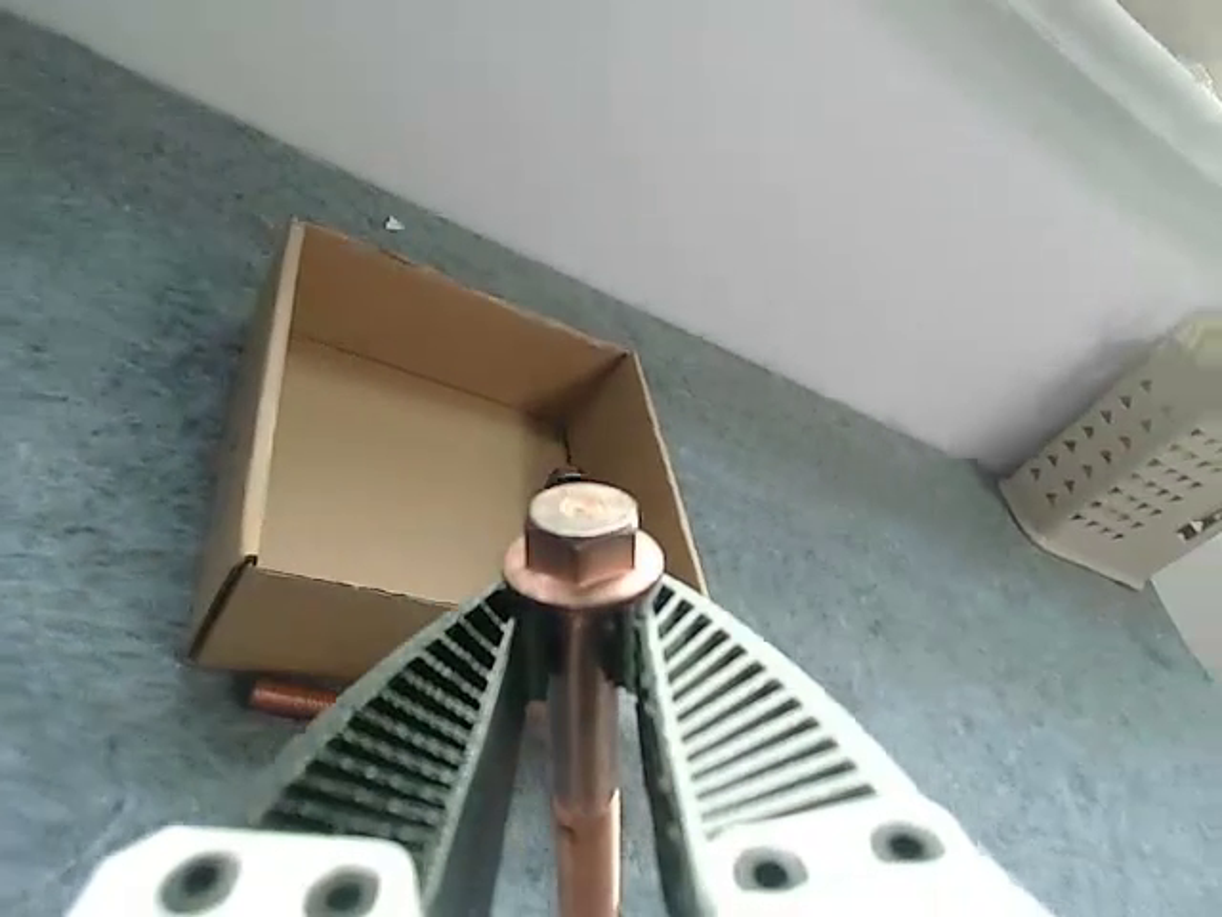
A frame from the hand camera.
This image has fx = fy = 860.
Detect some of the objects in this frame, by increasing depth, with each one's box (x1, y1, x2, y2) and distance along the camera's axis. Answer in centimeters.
1. brown cardboard box: [189, 224, 705, 678]; 33.7 cm
2. beige plastic basket: [1001, 315, 1222, 588]; 58.7 cm

